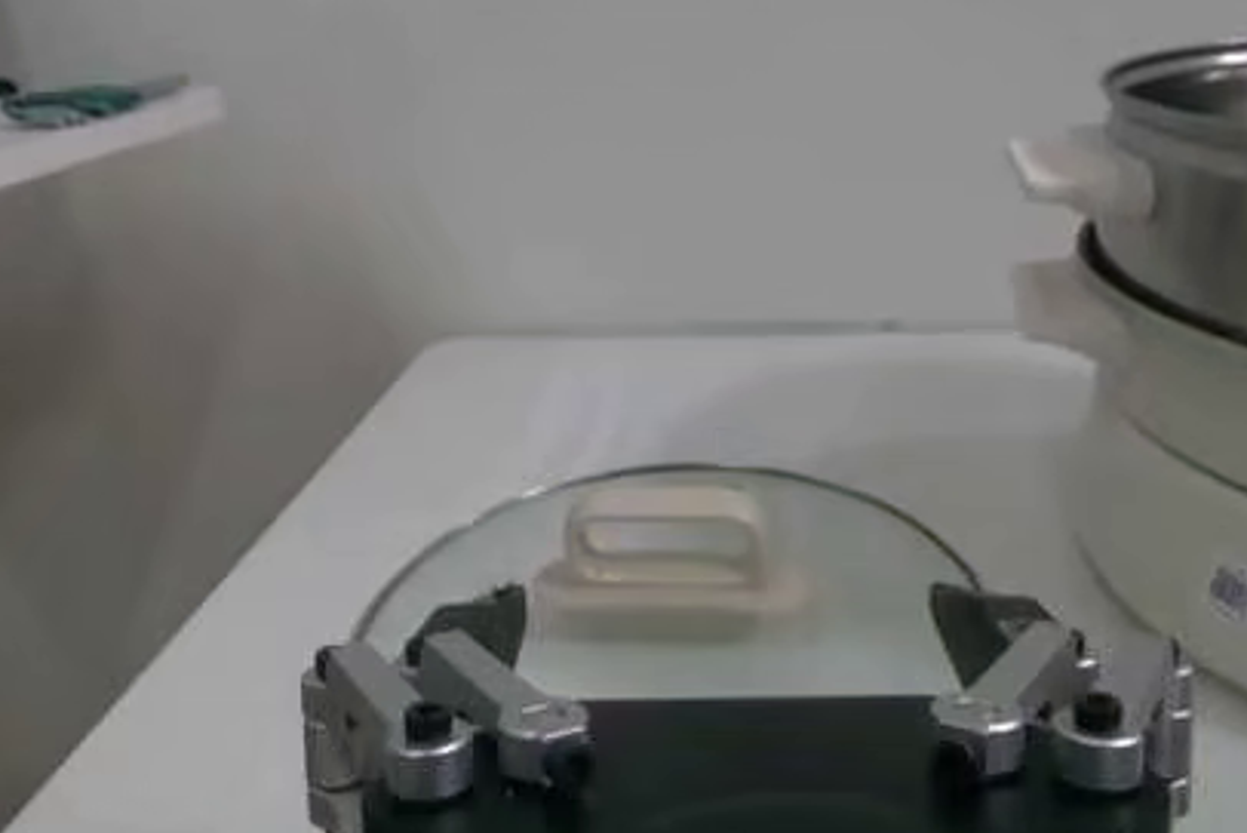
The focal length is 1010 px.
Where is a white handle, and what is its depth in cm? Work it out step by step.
Pixel: (1076, 173)
Opposite edges: (1018, 172), (1150, 172)
Size in pixels = 1150 − 1018 = 132 px
True size ≈ 4.8 cm
Depth = focal length × true size ÷ size in pixels = 1010 × 4.8 ÷ 132 = 36.7 cm
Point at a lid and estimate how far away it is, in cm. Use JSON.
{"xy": [720, 582], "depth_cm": 42.9}
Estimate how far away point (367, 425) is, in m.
0.67
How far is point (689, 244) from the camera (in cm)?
76.0
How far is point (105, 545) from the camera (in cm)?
94.2
